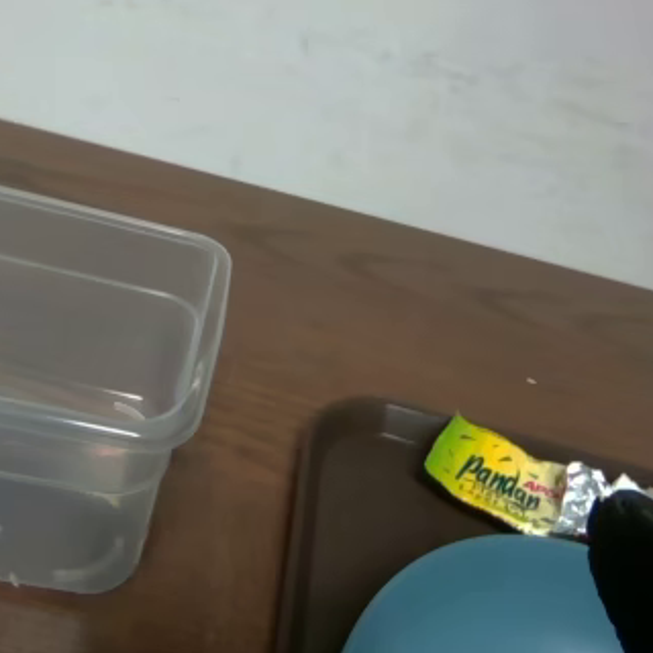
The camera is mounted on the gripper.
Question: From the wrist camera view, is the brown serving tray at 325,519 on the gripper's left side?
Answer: no

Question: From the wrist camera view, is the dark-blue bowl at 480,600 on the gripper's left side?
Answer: no

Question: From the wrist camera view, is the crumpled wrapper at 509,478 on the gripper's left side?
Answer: no

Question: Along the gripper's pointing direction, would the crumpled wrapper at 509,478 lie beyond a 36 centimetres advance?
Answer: no

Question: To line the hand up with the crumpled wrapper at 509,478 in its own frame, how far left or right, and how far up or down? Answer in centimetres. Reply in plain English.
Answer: To center the crumpled wrapper at 509,478 on the tool axis, the gripper moves 11.5 centimetres to the right and 15.4 centimetres down.

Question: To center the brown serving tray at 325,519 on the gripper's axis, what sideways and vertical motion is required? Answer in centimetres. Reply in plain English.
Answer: Aligning the claw with the brown serving tray at 325,519 in the end effector's frame takes 2.2 centimetres to the right and 15.7 centimetres down.

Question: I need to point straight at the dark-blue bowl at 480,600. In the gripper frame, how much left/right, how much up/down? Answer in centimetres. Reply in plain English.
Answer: The alignment correction needed for the dark-blue bowl at 480,600 in the gripper's own frame is 8.1 centimetres to the right and 15.4 centimetres down.

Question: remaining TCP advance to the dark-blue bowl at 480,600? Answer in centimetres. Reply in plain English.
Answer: Only counting the approach direction, the dark-blue bowl at 480,600 is forward of the fingertip plane by 11.3 centimetres.

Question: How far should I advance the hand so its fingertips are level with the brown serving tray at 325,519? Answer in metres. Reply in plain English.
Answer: The approach-axis offset between the TCP and the brown serving tray at 325,519 is 0.160 metres.

